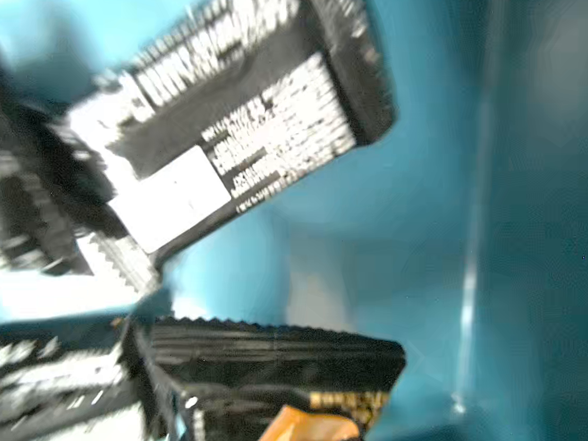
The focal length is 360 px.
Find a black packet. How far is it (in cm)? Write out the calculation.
Pixel: (253, 93)
Opposite edges: (106, 164), (367, 13)
Span in pixels = √((367 - 106)² + (164 - 13)²) = 302 px
Actual span ≈ 7.7 cm
Depth = focal length × actual span / span in pixels = 360 × 7.7 / 302 = 9.2 cm
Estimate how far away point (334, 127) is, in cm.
10.2
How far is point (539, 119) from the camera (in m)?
0.10
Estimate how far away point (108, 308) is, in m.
0.12
